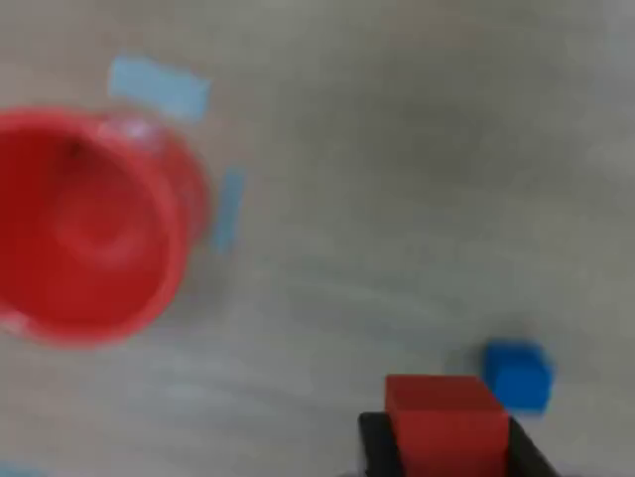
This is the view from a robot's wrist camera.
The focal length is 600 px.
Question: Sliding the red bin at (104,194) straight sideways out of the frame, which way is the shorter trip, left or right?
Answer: left

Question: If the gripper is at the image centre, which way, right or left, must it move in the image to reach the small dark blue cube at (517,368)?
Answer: right

